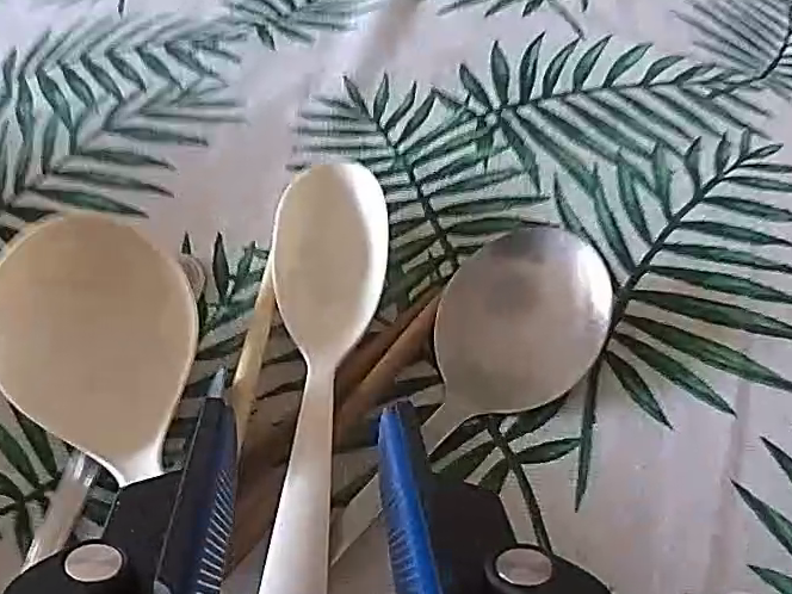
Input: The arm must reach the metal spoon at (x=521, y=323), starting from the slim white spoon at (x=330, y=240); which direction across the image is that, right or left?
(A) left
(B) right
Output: B
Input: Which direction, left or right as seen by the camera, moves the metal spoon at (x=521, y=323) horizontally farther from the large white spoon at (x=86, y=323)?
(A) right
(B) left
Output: A
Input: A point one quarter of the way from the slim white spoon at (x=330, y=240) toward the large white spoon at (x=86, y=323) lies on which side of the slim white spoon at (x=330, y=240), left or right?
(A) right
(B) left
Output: B
